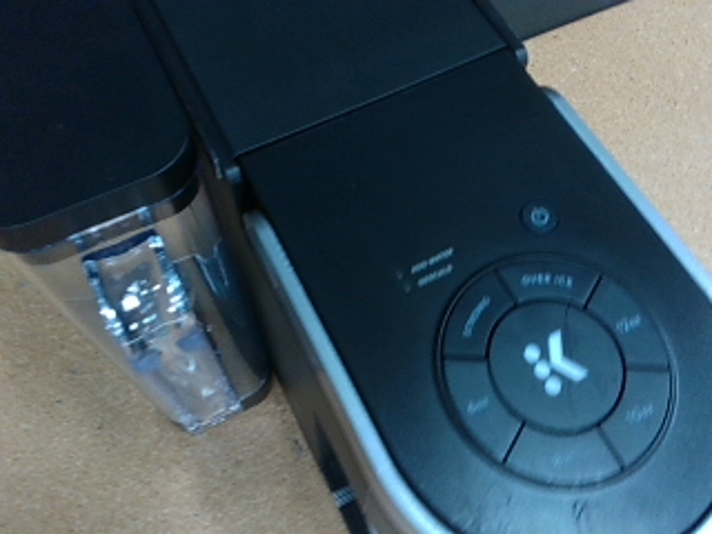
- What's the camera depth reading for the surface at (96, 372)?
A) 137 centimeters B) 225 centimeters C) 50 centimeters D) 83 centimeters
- C
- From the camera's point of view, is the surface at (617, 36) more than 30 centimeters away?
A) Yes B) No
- A
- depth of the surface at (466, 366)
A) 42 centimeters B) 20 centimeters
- B
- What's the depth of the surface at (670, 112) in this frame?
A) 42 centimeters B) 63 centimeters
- B
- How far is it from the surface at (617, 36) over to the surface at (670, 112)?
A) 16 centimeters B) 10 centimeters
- B
